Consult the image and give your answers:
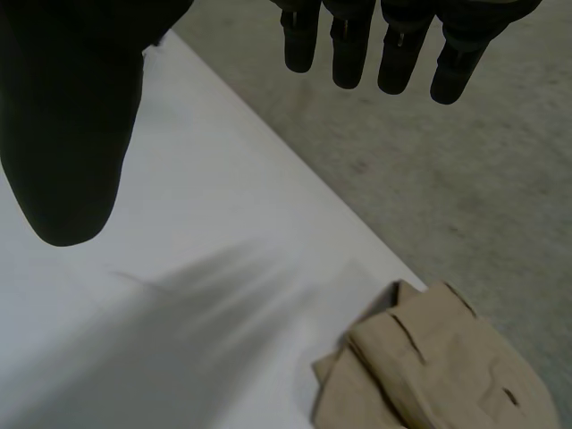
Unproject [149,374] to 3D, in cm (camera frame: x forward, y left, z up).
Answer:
(20.5, 7.8, -9.6)

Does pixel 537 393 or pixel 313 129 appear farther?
pixel 313 129

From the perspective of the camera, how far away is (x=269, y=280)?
0.345 meters

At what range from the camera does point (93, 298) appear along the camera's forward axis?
217mm

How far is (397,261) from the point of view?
652mm

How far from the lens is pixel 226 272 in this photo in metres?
0.312

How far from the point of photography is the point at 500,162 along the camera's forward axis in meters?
0.575

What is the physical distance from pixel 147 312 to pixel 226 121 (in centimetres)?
41.2

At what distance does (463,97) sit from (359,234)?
0.940 feet

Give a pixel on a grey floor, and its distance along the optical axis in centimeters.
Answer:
(448,178), 61.4 centimeters

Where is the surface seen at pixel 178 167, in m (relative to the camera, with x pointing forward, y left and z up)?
(0.385, 0.114, 0.048)

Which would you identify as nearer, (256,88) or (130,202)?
(130,202)

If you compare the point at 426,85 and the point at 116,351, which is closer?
the point at 116,351

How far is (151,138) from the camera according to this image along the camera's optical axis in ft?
1.281

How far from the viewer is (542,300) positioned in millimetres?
581

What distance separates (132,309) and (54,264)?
55 millimetres

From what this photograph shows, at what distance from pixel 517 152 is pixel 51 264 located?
0.641 m

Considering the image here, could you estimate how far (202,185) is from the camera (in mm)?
390
